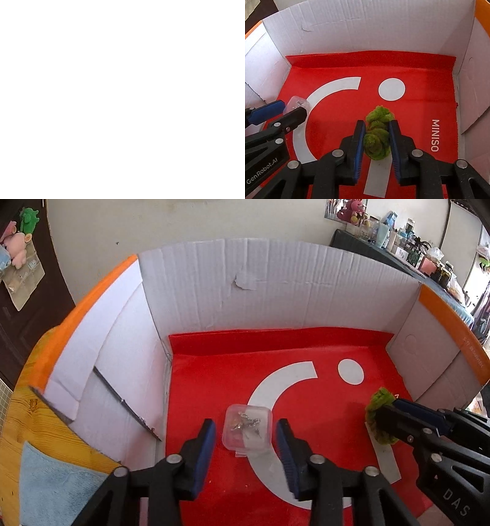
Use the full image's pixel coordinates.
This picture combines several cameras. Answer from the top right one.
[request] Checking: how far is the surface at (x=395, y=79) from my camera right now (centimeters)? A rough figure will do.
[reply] 18 centimeters.
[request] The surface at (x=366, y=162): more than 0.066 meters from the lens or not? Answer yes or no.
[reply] Yes.
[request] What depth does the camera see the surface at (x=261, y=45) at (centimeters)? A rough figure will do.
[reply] 17 centimeters.
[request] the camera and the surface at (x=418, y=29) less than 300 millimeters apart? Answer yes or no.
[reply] Yes.
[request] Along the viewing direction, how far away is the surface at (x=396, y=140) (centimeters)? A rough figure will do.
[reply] 9 centimeters.
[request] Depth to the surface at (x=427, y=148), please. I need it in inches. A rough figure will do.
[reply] 5 inches.
